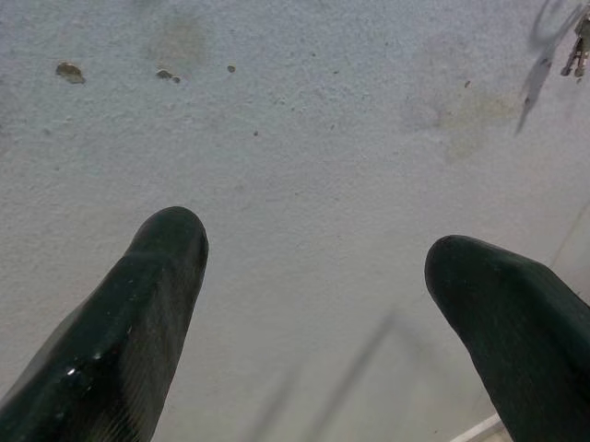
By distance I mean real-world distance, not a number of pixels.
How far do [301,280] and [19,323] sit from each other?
165mm

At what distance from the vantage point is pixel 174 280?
3.00 inches

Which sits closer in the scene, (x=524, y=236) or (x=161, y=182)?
(x=161, y=182)

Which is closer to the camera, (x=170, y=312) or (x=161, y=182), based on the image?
(x=170, y=312)

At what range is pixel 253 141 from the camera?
191 mm

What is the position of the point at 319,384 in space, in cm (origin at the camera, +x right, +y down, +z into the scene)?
(2.2, 15.9, 36.5)

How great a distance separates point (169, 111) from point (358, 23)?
9.9 centimetres

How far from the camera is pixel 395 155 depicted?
24.0cm

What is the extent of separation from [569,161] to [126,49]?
36.3 cm

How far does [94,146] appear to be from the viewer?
161 mm

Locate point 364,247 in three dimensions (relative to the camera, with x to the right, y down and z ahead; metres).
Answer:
(0.050, 0.019, 0.279)

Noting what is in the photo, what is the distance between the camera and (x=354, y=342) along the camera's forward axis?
1.149 ft

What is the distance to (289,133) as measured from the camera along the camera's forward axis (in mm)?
197

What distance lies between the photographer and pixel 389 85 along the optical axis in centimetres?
20.8

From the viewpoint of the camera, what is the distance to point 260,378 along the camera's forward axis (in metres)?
0.32

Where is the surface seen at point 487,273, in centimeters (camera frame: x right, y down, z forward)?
(4.0, 1.1, 7.9)

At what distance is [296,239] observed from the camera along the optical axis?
0.801ft

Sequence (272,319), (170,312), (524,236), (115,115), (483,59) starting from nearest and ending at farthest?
(170,312) < (115,115) < (483,59) < (272,319) < (524,236)

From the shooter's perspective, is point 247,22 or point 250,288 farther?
point 250,288

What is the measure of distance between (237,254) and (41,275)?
0.10 meters

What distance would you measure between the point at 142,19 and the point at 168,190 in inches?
2.96

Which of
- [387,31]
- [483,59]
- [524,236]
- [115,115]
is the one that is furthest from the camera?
[524,236]

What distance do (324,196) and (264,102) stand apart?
74 mm
